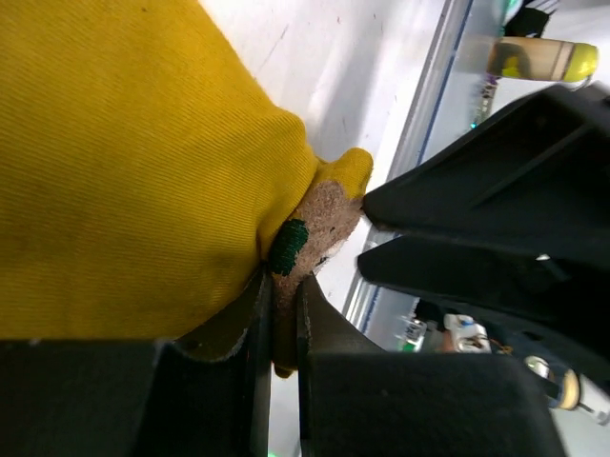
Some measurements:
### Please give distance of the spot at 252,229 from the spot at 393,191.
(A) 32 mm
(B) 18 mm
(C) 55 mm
C

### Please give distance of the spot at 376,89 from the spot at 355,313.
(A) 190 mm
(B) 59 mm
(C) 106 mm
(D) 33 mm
A

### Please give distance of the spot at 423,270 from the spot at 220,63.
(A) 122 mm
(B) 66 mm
A

